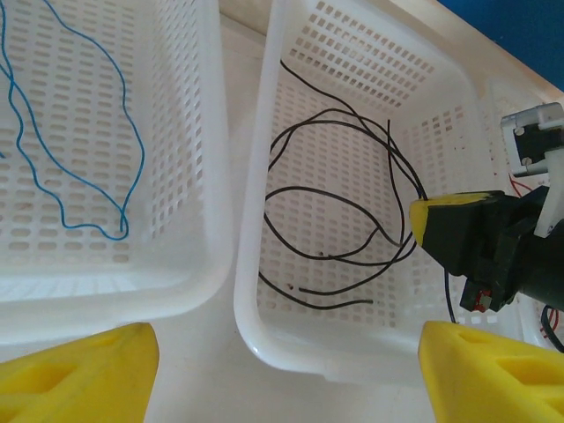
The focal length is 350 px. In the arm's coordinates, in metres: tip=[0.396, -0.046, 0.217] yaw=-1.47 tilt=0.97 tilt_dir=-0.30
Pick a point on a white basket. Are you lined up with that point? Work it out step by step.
White basket: at (51, 272)
Going straight down, the gripper lands at: (156, 356)
Error right in the picture ≈ -0.077 m
Error up in the picture ≈ 0.053 m
Picture right, in the arm's axes = (cos(yaw), sin(yaw)) = (cos(-1.47), sin(-1.47)) = (0.101, -0.995)
Picture up, in the arm's axes = (-sin(yaw), cos(yaw)) = (0.995, 0.101)
Move = error right * picture right + error up * picture up = -0.077 * (0.101, -0.995) + 0.053 * (0.995, 0.101) = (0.045, 0.082) m
New position = tip + move = (0.396, -0.046) + (0.045, 0.082) = (0.441, 0.036) m
Length of the move = sqrt(0.045^2 + 0.082^2) = 0.094 m
Lined up (within 0.02 m)? 0.094 >= 0.02, so no
